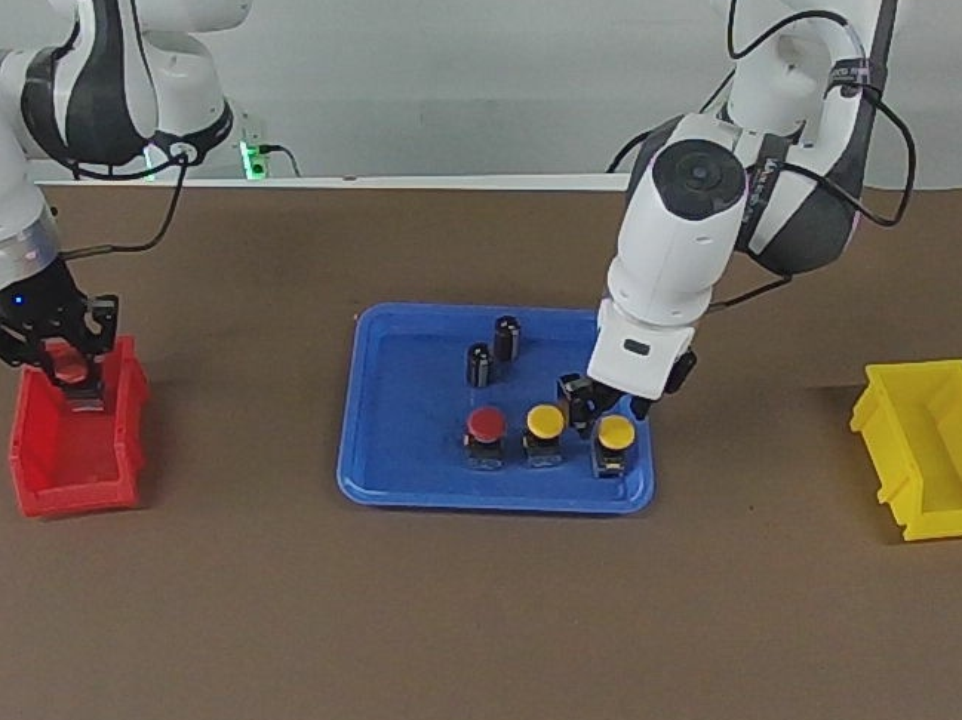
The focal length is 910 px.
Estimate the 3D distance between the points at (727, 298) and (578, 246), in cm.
19.9
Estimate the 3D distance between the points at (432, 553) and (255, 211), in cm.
54.3
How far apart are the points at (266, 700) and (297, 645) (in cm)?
5.7
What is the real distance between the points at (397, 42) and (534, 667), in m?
1.300
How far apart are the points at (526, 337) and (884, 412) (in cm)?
40.1
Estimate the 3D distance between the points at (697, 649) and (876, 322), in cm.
48.8
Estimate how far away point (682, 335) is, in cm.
75.4
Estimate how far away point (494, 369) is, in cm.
105.4
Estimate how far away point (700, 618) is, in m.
0.899
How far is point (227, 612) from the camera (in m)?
0.894
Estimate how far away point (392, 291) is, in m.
1.135
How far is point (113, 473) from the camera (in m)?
0.930
